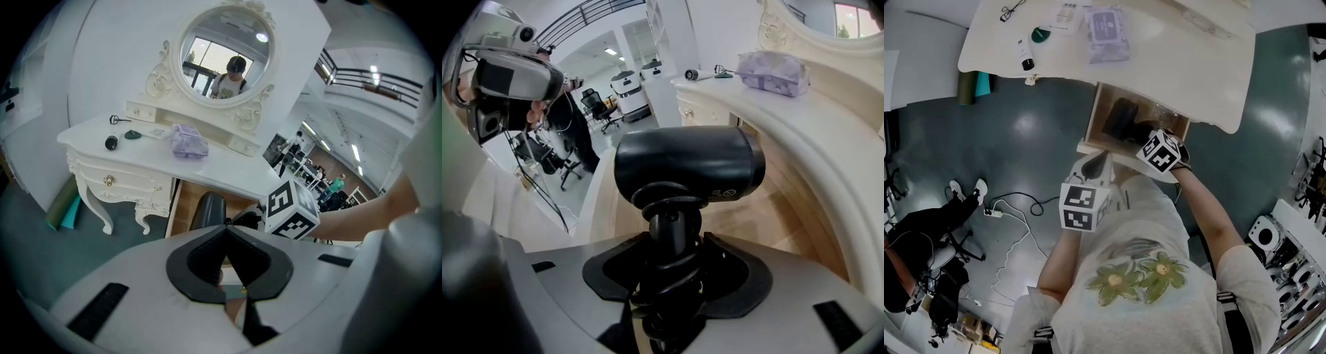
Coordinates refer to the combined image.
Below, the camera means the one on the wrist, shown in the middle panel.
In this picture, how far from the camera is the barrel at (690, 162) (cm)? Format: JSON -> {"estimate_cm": 8.4}
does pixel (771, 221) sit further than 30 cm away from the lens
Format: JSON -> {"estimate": false}
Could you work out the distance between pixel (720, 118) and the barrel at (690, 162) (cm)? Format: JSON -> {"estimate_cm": 19.7}
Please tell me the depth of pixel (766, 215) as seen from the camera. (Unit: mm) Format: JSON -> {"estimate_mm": 133}
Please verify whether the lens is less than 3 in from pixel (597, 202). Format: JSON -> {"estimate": false}
